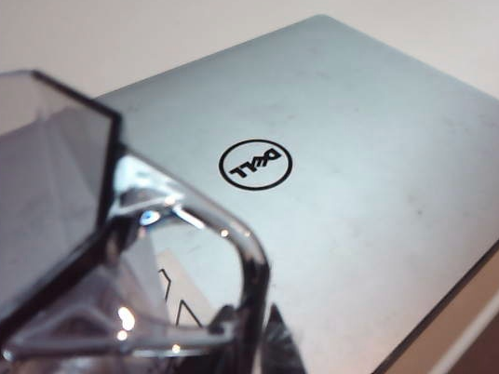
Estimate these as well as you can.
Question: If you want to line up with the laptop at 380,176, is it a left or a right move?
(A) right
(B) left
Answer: A

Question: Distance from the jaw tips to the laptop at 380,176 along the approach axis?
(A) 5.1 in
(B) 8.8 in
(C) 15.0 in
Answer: A

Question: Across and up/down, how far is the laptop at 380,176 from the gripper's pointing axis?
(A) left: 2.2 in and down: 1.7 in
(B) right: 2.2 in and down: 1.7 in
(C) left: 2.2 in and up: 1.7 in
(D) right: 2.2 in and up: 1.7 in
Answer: B

